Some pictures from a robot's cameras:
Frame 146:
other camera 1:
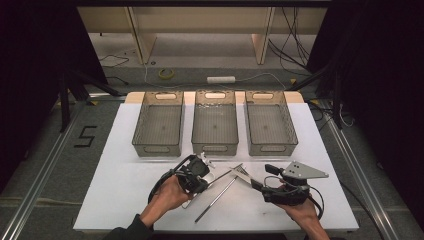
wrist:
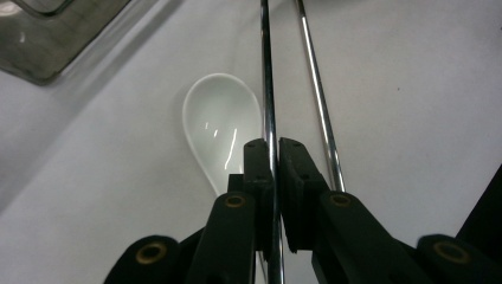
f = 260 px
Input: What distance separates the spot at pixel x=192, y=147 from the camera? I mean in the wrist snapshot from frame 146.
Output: 14.3 centimetres
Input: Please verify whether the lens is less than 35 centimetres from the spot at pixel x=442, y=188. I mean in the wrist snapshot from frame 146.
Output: yes
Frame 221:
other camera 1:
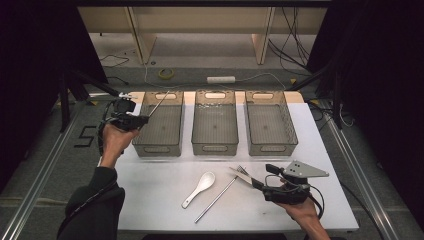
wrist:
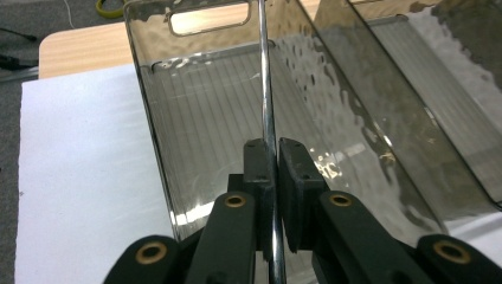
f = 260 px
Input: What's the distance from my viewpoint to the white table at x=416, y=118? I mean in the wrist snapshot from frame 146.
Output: 16.0 centimetres
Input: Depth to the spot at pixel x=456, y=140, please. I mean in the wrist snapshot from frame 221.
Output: 27.4 centimetres
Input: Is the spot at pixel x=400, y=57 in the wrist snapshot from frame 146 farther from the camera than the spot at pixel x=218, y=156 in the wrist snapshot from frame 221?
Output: no
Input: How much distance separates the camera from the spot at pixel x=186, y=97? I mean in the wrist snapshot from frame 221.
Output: 27.1 centimetres
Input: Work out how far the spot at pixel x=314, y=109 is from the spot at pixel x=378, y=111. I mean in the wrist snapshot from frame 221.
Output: 6.0 centimetres
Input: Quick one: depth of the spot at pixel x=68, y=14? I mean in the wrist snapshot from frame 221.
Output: 132.9 centimetres
